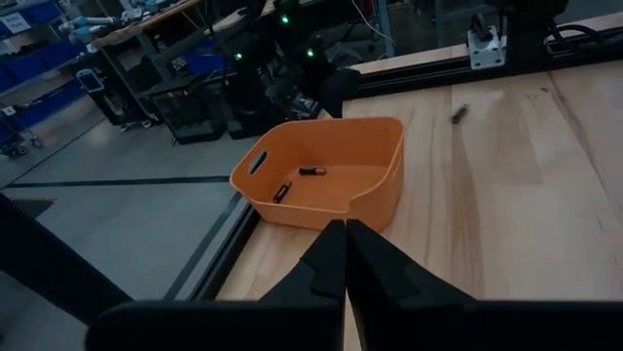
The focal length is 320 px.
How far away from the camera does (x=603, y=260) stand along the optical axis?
0.259 meters

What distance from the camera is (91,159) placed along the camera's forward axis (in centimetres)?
348.0

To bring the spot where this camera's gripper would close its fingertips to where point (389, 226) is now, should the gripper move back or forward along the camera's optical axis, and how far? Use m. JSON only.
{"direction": "forward", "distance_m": 0.250}

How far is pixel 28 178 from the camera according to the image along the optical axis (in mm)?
3662

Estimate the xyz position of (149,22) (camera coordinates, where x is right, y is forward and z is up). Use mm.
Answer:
(-1613, 3065, 1525)

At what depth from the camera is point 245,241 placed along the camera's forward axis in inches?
16.22

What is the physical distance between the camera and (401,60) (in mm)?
692

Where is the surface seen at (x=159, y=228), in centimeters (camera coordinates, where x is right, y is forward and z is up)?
(-100.6, 204.2, -32.7)

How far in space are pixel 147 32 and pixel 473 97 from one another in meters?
3.663

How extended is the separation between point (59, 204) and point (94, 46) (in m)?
1.639

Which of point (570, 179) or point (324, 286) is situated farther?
point (570, 179)

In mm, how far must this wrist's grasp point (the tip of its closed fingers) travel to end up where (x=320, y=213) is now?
233

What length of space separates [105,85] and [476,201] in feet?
13.848

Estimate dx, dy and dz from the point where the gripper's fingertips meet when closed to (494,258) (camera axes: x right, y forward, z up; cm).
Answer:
(15.8, 18.1, -5.6)

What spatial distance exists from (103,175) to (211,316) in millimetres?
3616

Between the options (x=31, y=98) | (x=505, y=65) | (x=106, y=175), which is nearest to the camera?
(x=505, y=65)

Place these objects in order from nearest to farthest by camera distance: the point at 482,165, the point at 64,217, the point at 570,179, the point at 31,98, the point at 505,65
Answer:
1. the point at 570,179
2. the point at 482,165
3. the point at 505,65
4. the point at 64,217
5. the point at 31,98

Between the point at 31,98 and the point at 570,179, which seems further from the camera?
the point at 31,98

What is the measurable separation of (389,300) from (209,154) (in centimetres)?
275.8

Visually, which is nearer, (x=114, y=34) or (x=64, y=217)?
(x=64, y=217)

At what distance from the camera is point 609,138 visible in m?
0.354

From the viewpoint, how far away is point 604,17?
0.546m

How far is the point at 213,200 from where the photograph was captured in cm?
209.5

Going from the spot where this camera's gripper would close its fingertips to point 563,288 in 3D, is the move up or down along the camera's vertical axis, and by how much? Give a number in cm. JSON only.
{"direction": "down", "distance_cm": 7.0}

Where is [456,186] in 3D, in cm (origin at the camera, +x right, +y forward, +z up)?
(16.9, 37.3, -1.0)

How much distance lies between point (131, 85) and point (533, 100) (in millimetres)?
3910

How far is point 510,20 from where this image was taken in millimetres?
484
